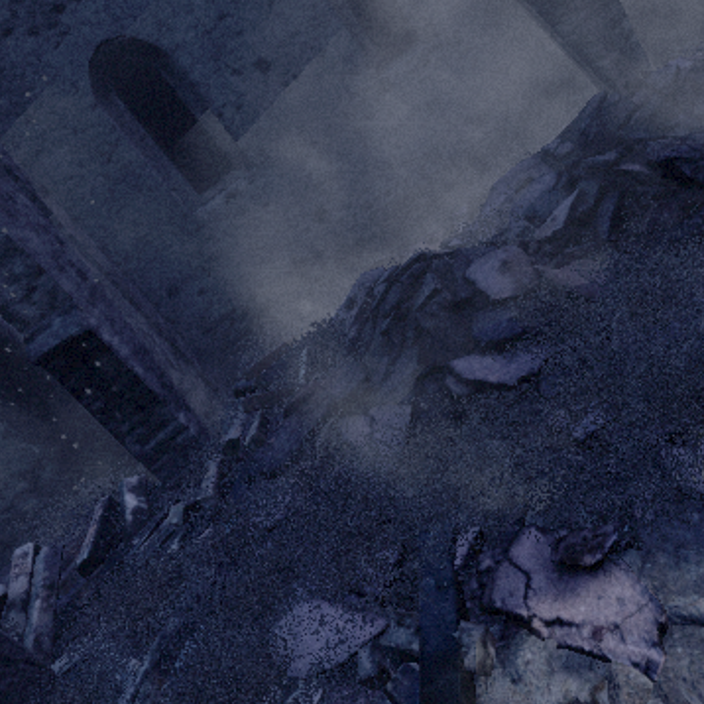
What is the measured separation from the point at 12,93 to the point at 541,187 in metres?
5.91

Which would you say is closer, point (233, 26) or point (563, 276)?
point (563, 276)

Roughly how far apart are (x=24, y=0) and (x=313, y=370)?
5037mm

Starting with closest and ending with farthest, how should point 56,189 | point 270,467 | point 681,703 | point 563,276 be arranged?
point 681,703, point 563,276, point 270,467, point 56,189

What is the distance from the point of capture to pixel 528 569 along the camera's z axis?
11.9ft

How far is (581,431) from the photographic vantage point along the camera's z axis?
3.94m

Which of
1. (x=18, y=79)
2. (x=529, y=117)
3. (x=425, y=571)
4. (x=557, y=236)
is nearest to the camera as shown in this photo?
(x=425, y=571)

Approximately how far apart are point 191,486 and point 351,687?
3.33m

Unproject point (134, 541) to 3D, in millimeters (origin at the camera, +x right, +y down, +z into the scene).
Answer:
(-2102, 1804, 6853)

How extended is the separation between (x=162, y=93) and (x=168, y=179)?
3.40 ft

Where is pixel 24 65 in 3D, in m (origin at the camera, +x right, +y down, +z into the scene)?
(-3.57, -3.18, 6.95)

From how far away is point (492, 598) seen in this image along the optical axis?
364 centimetres

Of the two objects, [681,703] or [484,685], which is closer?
[681,703]

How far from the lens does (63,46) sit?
6921 mm

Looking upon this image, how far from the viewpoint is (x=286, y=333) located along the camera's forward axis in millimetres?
8138

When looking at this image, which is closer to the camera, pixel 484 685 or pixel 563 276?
pixel 484 685

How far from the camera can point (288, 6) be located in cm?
709

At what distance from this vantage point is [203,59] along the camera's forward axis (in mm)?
7186

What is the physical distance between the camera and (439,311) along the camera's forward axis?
5.25m

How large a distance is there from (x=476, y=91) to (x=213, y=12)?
340cm

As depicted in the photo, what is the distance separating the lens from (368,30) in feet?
24.7

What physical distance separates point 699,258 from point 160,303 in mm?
6378

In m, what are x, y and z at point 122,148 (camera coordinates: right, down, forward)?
(-2.66, -2.43, 7.45)
